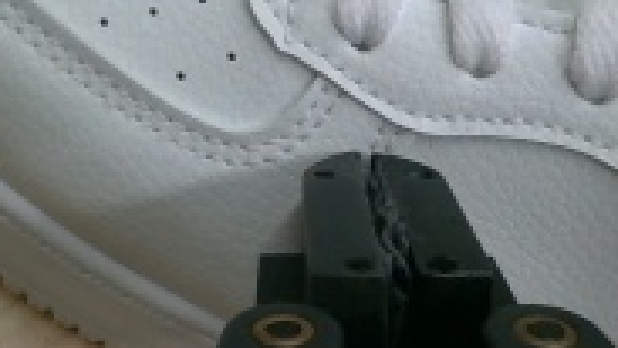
estimated depth of the surface at (312, 292) = 8 cm
estimated depth of the surface at (96, 86) = 11 cm
estimated depth of the surface at (86, 150) = 11 cm
estimated depth of the surface at (427, 258) = 8 cm
estimated depth of the surface at (5, 163) = 11 cm
estimated depth of the surface at (420, 133) = 11 cm
